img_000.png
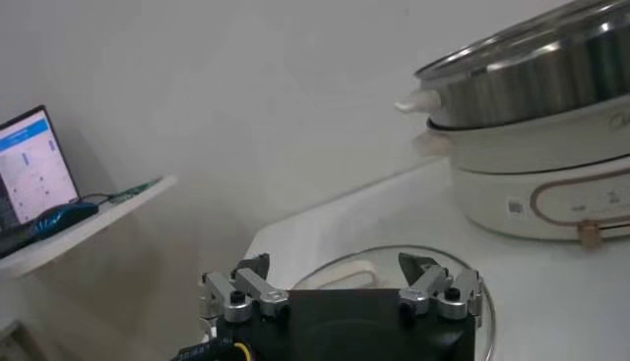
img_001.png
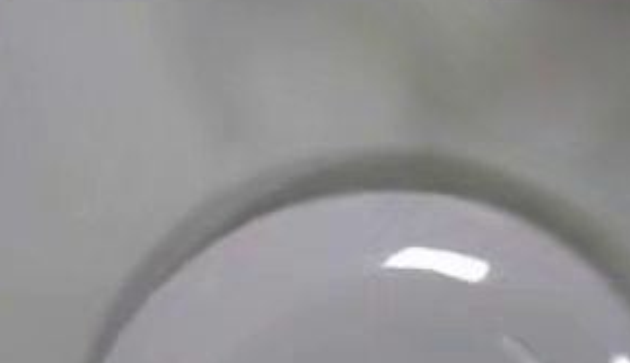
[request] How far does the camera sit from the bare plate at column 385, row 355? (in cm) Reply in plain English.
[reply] 36.4 cm from the camera.
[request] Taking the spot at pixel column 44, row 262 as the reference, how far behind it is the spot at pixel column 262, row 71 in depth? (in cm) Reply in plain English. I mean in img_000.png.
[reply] Roughly 33.2 cm.
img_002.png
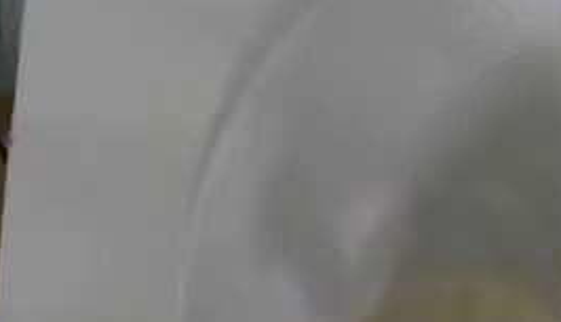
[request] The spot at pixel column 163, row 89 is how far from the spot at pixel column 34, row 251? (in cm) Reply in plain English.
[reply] Roughly 7.7 cm.
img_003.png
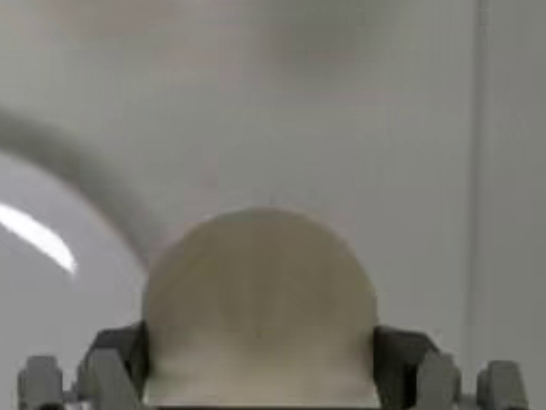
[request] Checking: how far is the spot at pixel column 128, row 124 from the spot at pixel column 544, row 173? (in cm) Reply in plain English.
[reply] Around 29.5 cm.
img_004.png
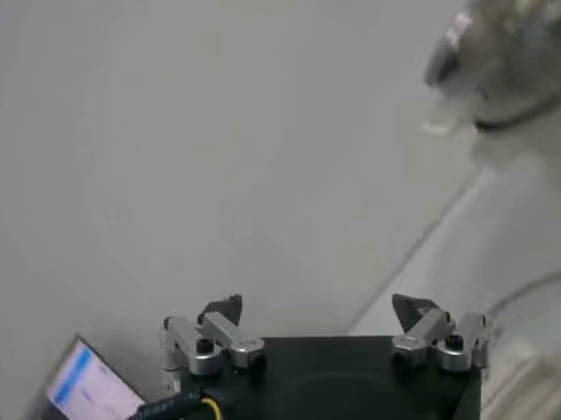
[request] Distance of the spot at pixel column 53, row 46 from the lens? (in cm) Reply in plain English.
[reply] I'd say 69.4 cm.
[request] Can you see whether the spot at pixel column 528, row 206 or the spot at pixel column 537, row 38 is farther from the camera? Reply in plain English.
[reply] I think the spot at pixel column 528, row 206.
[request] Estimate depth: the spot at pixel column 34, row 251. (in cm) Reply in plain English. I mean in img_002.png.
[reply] The spot at pixel column 34, row 251 sits about 28.0 cm away.
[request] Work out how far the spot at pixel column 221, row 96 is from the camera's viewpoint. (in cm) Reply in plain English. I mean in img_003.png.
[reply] Estimated at 45.2 cm.
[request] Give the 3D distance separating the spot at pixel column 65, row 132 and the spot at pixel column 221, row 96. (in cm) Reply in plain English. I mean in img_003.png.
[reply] Approximately 10.0 cm.
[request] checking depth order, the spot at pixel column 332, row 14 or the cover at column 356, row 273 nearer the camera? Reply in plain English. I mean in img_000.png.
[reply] the cover at column 356, row 273
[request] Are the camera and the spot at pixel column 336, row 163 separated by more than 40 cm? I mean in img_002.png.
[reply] nope
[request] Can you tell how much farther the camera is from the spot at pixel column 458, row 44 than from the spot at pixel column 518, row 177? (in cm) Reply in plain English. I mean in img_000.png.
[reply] My estimate is 32.6 cm.
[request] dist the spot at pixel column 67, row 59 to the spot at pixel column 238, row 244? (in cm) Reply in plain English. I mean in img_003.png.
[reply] About 24.2 cm.
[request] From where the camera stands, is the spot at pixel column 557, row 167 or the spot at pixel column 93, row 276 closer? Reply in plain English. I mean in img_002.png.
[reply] It's the spot at pixel column 557, row 167.
